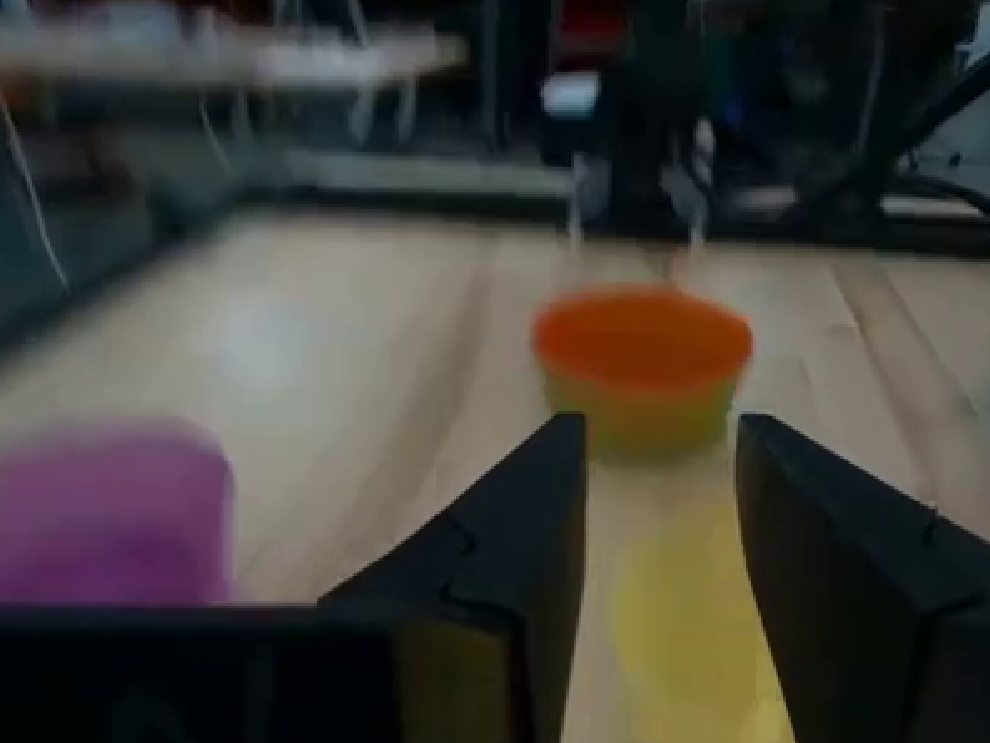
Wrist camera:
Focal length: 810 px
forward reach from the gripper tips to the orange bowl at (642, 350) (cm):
35
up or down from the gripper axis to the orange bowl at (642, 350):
down
